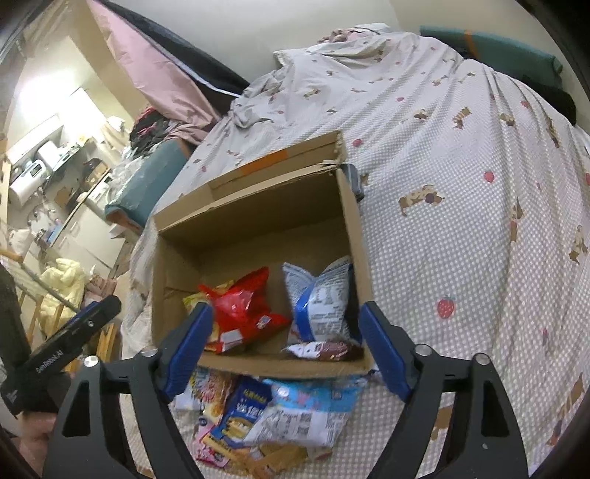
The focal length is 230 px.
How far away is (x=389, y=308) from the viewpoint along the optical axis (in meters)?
0.238

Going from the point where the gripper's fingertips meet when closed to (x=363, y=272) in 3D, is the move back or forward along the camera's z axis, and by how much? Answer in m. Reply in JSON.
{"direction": "forward", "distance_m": 0.053}

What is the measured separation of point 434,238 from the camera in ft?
0.817

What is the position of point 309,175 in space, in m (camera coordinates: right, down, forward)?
(0.022, -0.067, 0.212)

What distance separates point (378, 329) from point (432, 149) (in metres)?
0.384

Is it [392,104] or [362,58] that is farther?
[362,58]

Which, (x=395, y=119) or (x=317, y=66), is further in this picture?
(x=317, y=66)

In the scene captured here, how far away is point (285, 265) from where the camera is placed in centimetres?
27.6

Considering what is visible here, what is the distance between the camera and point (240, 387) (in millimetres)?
220

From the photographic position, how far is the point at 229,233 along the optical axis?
0.327m

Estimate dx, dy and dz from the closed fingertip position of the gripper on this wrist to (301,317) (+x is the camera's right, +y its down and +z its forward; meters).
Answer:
(0.015, 0.038, 0.097)

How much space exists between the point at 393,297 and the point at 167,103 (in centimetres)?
109.3

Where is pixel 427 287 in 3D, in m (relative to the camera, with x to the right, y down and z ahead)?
(0.164, 0.049, 0.225)

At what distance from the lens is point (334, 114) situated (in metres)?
0.568

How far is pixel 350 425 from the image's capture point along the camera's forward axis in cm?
17.5

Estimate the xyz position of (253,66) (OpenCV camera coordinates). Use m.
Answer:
(-0.212, -1.157, 1.126)

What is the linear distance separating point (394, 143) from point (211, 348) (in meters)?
0.477

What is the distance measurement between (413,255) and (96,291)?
247.7cm

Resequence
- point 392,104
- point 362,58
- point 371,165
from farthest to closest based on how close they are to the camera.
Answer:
point 362,58 > point 392,104 > point 371,165

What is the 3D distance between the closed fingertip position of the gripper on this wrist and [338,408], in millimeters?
125

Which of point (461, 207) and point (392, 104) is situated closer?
point (461, 207)

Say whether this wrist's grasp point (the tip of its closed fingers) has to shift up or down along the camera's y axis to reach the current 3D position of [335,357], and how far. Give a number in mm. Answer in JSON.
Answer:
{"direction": "down", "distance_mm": 71}

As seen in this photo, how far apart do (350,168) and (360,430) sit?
1.148 feet

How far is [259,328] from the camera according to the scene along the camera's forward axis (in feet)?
0.823

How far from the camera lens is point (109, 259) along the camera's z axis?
2.037 m

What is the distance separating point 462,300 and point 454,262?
0.159 feet

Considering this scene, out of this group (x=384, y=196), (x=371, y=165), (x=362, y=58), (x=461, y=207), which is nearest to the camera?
(x=461, y=207)
